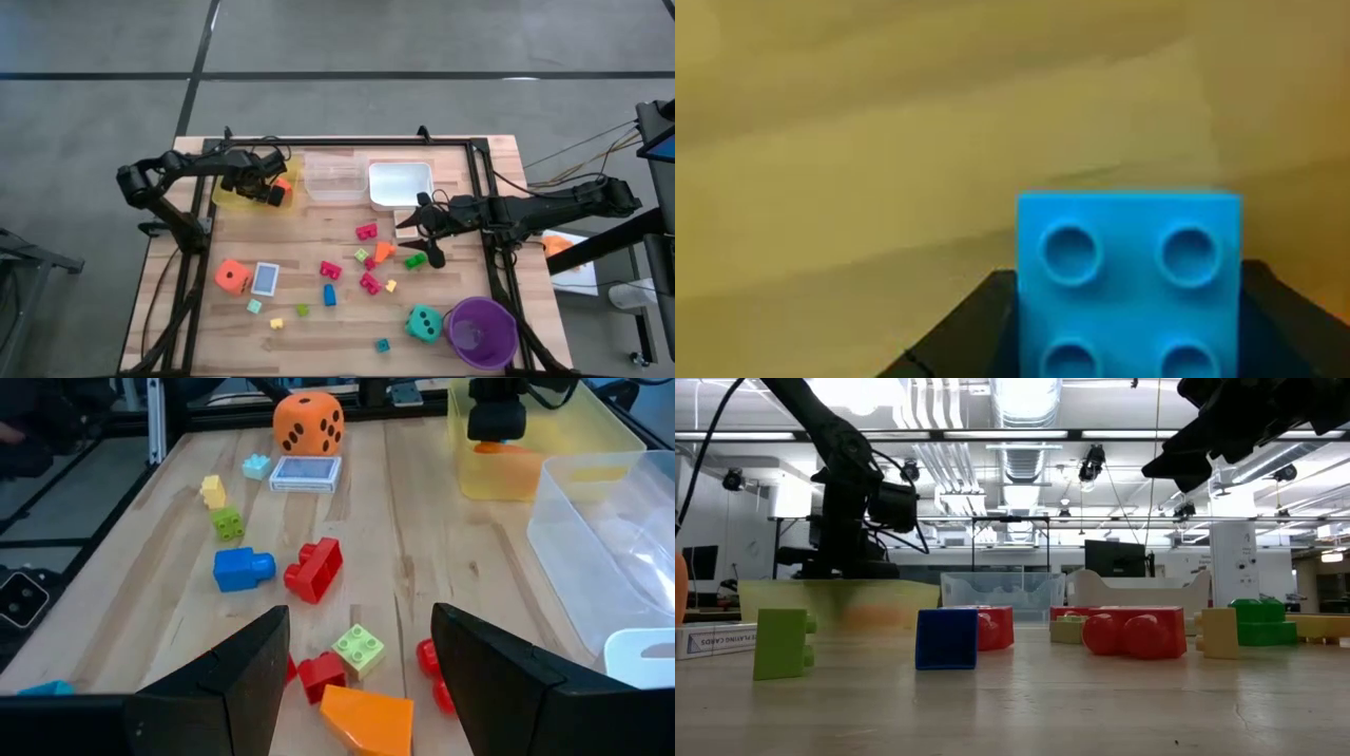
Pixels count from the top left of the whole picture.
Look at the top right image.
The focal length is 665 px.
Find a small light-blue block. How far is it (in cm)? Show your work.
Pixel: (1127, 303)
Endpoints: (1019, 303), (1238, 303)
Apparent span = 1238 - 1019 = 219 px
True span ~ 3.0 cm
Depth = focal length * true span / apparent span = 665 * 3.0 / 219 = 9.1 cm
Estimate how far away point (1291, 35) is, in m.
0.101
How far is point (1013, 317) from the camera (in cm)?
8.9
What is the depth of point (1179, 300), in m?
0.089
